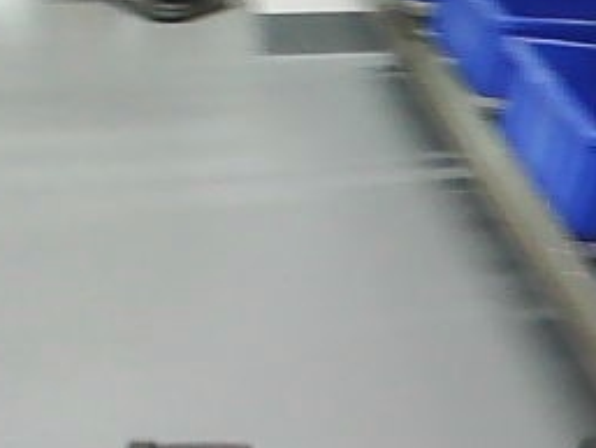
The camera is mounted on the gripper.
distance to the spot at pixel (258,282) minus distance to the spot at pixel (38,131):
-50 cm
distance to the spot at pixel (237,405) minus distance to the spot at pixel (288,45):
-119 cm
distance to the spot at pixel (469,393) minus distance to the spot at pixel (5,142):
-69 cm
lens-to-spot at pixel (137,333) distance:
193 cm
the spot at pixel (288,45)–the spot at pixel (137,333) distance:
123 cm
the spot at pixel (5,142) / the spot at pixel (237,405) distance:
99 cm
